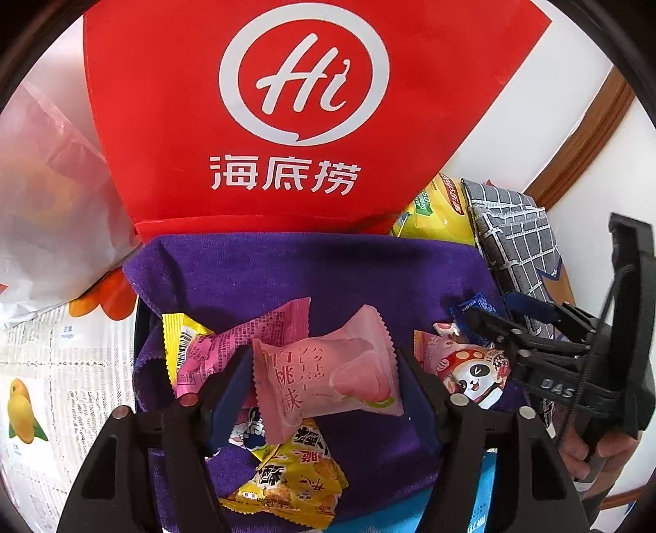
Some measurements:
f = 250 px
Question: In this image, is the pink peach packet at <328, 377> over 20 centimeters away from the camera? Return a boolean.
Answer: false

Question: In this image, is the magenta packet at <254, 332> over 23 centimeters away from the camera? Return a boolean.
Answer: false

Question: In this image, is the red paper bag at <287, 123> over 28 centimeters away from the camera? Return a boolean.
Answer: false

Question: In this image, is the panda packet at <472, 373> over 20 centimeters away from the camera? Return a boolean.
Answer: false

Question: In this image, is the point at <144, 415> over 4 centimeters away from the camera? Return a boolean.
Answer: true

Question: In this image, is the purple cloth at <312, 279> over 10 centimeters away from the camera? Return a boolean.
Answer: true

Question: Find the difference in distance from the camera, the point at <287, 152> versus the point at <398, 389>. No need to be exact.
Answer: around 3 centimeters

Question: How far does the camera sit from the point at <282, 441>? No need to be exact.
Answer: around 10 centimeters

